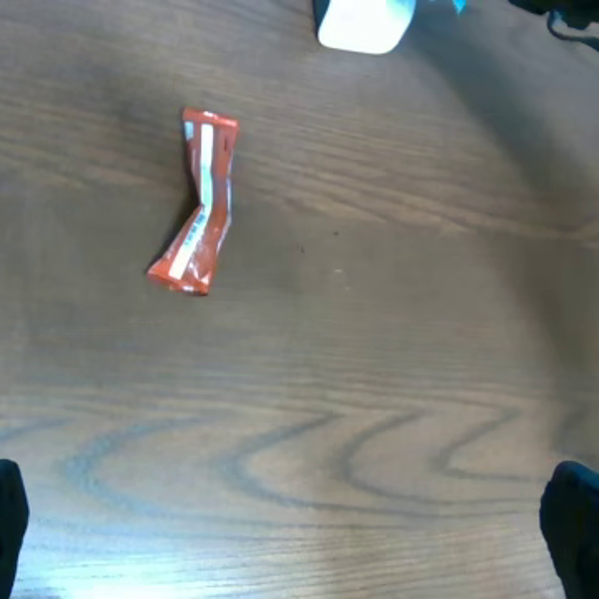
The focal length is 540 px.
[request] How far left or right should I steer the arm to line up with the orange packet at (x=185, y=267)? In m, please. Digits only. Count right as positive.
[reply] -0.079
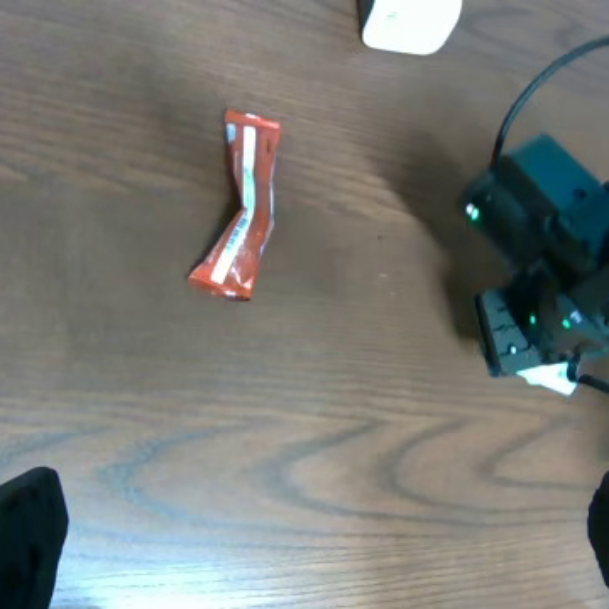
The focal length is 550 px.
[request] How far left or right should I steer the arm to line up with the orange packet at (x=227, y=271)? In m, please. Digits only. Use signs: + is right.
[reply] -0.079
